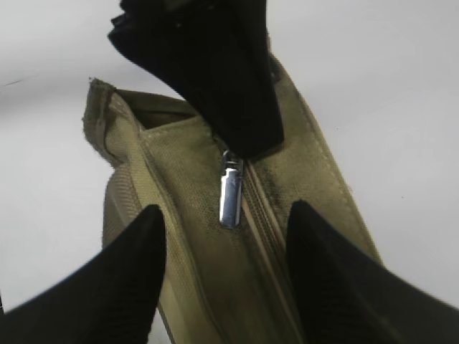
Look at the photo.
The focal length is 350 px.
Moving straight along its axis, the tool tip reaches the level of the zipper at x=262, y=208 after 2.2 centimetres.
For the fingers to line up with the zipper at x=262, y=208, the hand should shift 1.4 centimetres to the right.
